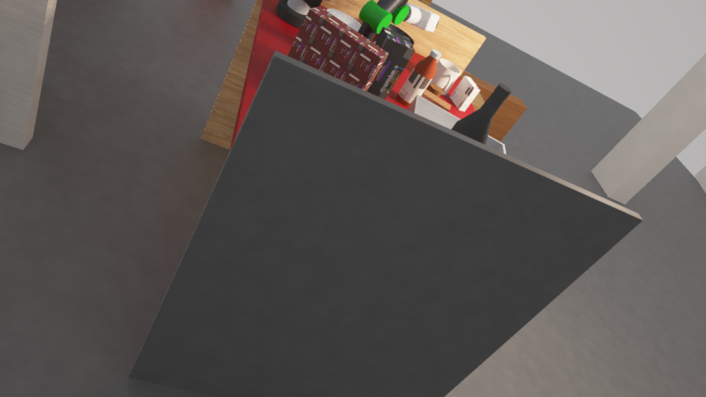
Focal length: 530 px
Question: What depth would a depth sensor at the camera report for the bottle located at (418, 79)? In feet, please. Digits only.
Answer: 4.9

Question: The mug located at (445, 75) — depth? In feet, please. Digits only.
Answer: 5.6

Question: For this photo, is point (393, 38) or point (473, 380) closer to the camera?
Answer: point (393, 38)

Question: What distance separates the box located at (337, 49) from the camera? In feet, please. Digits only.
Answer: 4.0

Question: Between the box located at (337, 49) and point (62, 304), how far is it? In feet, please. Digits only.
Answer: 3.1

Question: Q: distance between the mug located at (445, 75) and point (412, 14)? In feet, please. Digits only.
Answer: 0.8

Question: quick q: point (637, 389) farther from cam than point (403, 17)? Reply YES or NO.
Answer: YES

